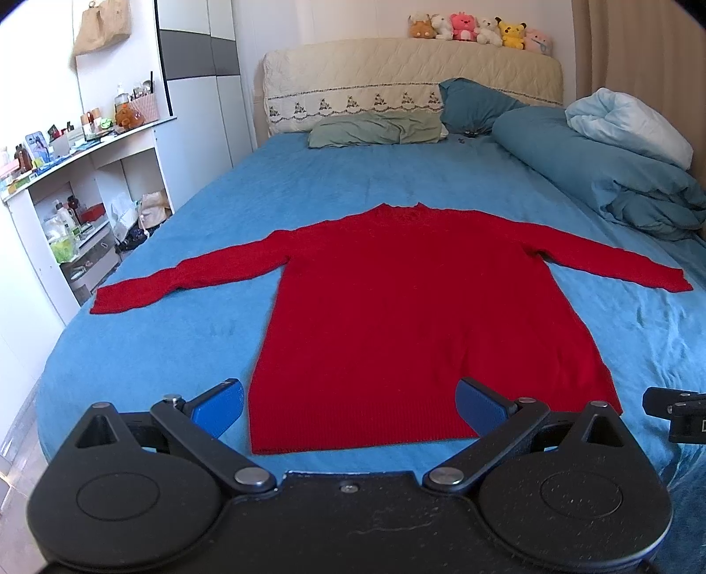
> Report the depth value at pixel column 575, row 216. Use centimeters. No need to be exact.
64 cm
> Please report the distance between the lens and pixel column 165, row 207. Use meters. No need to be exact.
1.10 m
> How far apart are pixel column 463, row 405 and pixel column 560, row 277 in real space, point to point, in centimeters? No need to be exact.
44 cm
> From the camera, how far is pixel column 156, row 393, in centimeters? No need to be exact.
27 cm
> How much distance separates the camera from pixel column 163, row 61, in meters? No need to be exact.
0.85 m
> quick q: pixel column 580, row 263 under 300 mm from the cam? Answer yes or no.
No
